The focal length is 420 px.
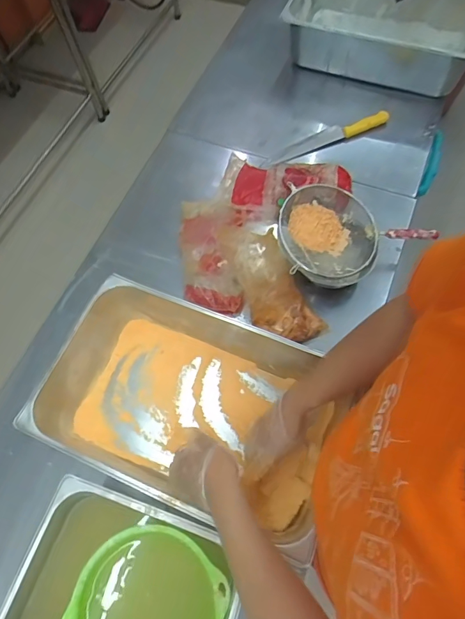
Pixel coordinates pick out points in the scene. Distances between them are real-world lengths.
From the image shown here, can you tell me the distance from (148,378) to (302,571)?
46.0 cm

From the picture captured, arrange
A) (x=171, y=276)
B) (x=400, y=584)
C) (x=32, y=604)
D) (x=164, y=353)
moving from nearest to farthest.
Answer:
(x=400, y=584) → (x=32, y=604) → (x=164, y=353) → (x=171, y=276)

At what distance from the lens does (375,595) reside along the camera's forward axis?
11.97 inches

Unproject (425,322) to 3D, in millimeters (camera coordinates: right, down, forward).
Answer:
(169, 11, 365)

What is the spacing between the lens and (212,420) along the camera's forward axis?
2.731ft

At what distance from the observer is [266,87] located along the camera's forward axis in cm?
119.0

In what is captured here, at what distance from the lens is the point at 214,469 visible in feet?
2.001

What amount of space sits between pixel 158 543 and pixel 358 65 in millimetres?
1233

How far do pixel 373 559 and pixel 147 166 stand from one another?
1050 millimetres

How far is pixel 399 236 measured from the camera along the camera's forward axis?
0.878 meters

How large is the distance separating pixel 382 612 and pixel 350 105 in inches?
49.43

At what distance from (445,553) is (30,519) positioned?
76.4 cm

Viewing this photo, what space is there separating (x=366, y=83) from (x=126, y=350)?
0.986 m

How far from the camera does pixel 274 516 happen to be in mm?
715

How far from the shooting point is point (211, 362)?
2.917 feet

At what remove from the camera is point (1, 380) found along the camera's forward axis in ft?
7.188

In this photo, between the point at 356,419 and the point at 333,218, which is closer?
the point at 356,419

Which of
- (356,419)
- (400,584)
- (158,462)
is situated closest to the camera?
(400,584)

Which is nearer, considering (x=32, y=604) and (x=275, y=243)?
(x=32, y=604)

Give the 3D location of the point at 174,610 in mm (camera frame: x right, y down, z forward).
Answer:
(-87, 451, 626)

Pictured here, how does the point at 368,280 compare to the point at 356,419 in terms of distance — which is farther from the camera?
the point at 368,280

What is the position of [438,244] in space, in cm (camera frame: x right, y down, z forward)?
(23.3, -7.3, 47.2)

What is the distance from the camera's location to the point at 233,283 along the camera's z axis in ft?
3.017
